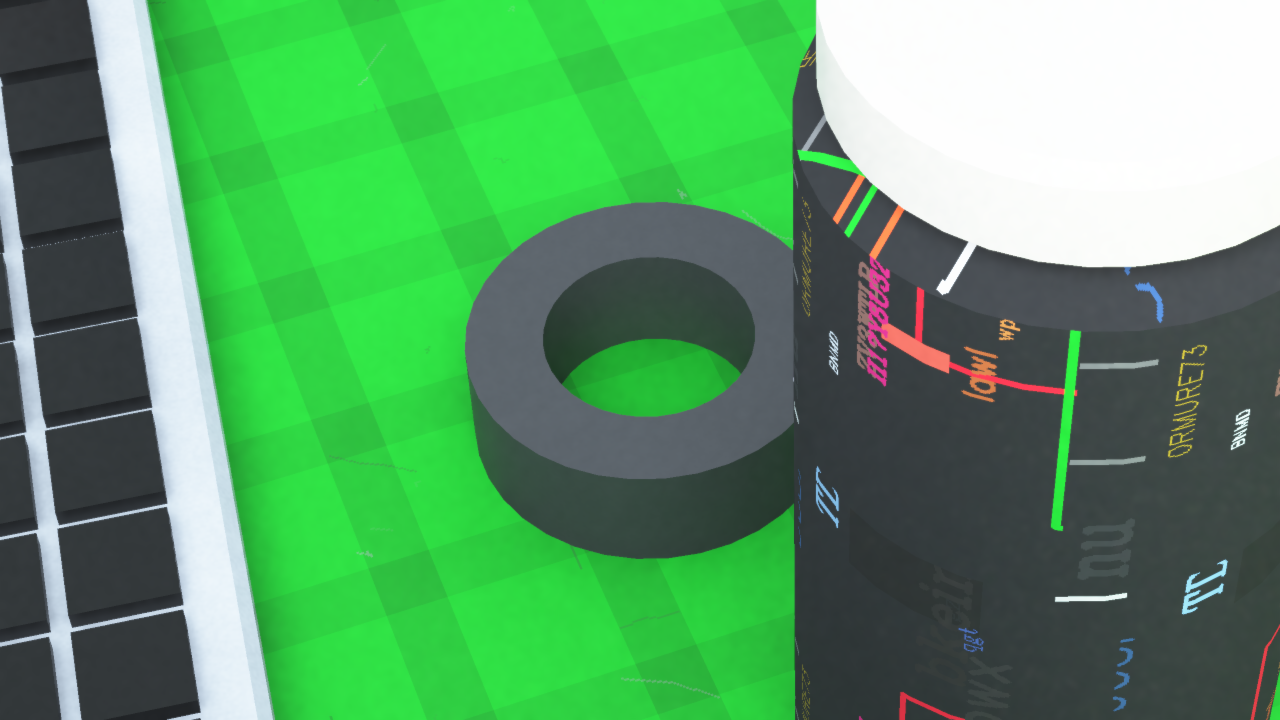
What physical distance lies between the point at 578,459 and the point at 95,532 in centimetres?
7.0

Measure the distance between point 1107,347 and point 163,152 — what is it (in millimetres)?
223

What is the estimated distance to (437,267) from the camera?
494 mm

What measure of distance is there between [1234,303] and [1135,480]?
0.027 m

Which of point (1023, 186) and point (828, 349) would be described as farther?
point (828, 349)

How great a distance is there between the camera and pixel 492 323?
0.460 m

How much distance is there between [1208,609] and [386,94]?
21.4 centimetres

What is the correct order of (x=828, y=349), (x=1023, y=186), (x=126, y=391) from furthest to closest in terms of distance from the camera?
1. (x=126, y=391)
2. (x=828, y=349)
3. (x=1023, y=186)

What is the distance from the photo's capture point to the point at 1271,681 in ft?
1.268

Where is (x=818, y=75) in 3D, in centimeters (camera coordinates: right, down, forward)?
(1.9, -3.0, 32.3)

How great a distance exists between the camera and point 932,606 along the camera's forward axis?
354 mm

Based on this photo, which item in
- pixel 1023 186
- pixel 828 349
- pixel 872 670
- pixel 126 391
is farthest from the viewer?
pixel 126 391

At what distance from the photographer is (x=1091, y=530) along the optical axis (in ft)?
1.101

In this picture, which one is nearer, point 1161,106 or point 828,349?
point 1161,106

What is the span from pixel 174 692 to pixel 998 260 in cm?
15.8

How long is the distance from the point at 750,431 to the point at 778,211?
2.58 inches

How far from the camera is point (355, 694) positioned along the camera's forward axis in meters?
0.439

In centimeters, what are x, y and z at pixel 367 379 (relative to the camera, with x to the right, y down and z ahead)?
(-4.3, 0.3, 47.9)

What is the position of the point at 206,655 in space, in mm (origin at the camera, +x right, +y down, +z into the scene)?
(-61, 42, 427)

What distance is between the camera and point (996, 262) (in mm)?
312

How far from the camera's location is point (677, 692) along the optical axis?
437mm

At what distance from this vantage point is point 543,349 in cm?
45.6

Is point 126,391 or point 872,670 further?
point 126,391
